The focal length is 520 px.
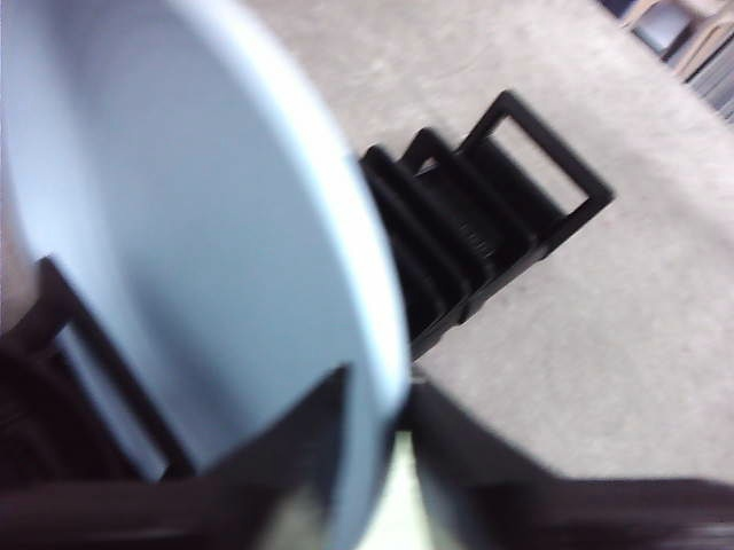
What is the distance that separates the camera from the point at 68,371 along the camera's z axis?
0.236 meters

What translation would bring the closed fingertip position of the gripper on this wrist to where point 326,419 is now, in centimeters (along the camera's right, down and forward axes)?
(-0.9, 0.1, -3.3)

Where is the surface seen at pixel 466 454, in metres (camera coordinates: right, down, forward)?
(0.015, 0.029, 0.086)

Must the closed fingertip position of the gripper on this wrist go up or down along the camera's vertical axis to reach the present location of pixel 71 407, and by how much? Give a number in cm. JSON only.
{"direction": "down", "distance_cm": 3.0}

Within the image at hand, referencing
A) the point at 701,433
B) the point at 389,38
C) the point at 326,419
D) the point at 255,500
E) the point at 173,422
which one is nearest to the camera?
the point at 255,500

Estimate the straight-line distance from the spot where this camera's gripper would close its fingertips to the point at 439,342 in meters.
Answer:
0.221

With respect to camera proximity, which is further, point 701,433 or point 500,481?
point 701,433

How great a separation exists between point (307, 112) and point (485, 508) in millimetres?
95

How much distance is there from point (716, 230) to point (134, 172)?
61.0 centimetres

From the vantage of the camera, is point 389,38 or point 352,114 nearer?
point 352,114

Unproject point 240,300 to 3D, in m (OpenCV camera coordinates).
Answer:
(-0.045, 0.008, 0.172)

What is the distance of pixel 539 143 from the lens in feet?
1.327

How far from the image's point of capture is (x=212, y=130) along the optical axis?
15.6 centimetres

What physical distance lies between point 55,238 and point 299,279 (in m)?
0.128

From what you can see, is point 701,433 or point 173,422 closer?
point 173,422

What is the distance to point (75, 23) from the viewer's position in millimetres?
177

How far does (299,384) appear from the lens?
163 millimetres

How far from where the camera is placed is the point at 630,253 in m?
0.492

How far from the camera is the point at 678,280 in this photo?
499 millimetres

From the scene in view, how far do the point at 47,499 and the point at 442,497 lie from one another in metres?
0.058

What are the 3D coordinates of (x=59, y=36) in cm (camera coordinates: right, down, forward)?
(-11.1, -8.4, 18.3)

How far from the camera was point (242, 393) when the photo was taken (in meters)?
0.185

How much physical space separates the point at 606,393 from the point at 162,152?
1.107 feet

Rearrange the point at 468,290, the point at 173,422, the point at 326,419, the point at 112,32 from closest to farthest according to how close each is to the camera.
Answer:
the point at 326,419, the point at 112,32, the point at 173,422, the point at 468,290

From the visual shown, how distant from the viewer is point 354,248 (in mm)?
121

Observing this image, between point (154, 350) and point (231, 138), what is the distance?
0.342 ft

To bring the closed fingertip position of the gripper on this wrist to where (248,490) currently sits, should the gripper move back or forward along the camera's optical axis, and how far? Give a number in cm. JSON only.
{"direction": "back", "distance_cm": 7.0}
